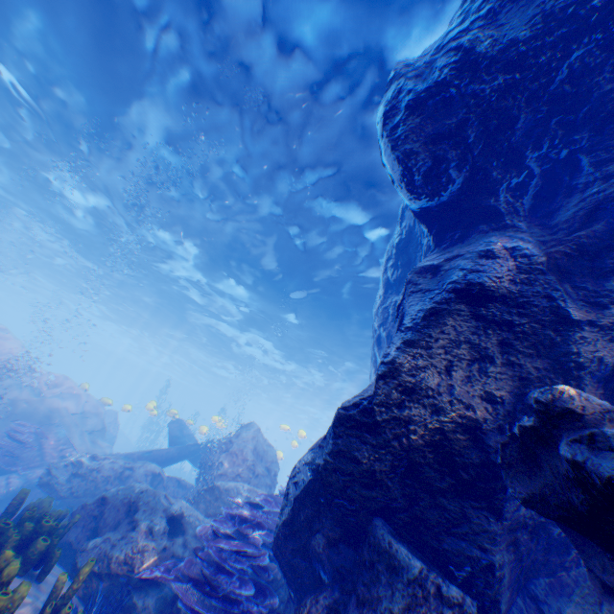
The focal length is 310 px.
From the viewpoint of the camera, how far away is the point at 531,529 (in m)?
3.50

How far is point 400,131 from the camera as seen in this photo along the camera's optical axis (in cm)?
427

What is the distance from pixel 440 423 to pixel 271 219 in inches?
451

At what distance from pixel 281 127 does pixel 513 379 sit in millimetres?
9303

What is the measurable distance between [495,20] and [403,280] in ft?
17.9

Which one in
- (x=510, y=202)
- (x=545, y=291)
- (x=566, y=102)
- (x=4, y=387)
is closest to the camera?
(x=545, y=291)

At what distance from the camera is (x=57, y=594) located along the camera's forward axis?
153 inches

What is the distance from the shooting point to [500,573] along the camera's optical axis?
128 inches

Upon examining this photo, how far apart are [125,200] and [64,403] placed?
10213 millimetres

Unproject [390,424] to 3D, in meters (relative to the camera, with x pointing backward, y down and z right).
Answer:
(-3.47, 1.33, 0.95)

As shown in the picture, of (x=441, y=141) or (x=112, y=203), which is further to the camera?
(x=112, y=203)

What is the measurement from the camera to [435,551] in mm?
3426

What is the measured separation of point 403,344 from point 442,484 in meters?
1.55

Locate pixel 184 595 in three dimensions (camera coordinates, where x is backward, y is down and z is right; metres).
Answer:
(-4.15, 3.90, -1.65)

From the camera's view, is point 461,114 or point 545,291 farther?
point 461,114

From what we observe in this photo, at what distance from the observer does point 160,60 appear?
29.5 ft

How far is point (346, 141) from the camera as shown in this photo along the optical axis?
9180 mm

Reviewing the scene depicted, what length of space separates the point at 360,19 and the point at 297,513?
9.57m

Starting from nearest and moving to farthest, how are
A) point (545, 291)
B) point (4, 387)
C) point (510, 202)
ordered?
point (545, 291) → point (510, 202) → point (4, 387)

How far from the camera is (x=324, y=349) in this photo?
942 inches

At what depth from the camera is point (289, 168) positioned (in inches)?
420

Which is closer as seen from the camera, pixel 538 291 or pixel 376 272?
pixel 538 291

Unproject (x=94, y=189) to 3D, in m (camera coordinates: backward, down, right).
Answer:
(-15.74, -6.03, -10.90)
